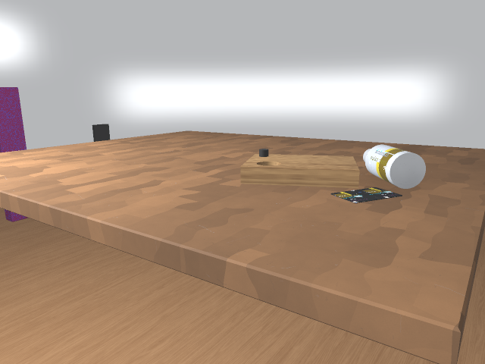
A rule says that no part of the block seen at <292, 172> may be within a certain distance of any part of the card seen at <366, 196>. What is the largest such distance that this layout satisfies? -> about 0.3 inches
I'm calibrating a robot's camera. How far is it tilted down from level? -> about 13 deg
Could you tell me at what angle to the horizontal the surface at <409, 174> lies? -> about 90 deg
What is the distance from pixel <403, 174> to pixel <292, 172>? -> about 6.5 inches
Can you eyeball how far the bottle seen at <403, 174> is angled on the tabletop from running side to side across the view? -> about 86 deg
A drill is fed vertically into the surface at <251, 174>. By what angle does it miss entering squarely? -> about 90 deg
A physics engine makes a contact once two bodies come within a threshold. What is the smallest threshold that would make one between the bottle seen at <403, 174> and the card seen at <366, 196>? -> about 0.7 inches
